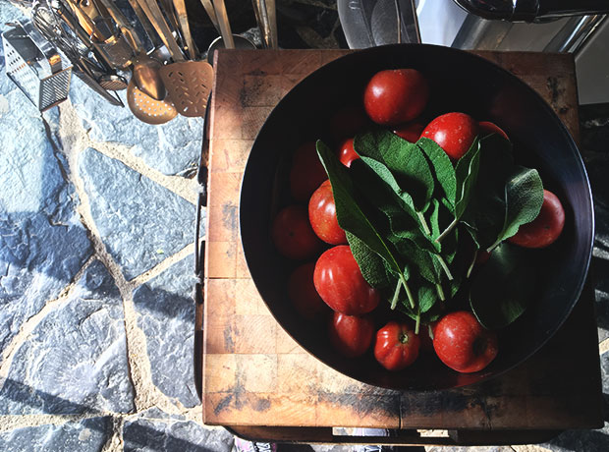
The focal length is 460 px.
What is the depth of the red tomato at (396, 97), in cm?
54.4
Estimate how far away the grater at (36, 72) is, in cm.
86.6
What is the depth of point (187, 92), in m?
0.977
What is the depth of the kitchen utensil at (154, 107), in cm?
105.7
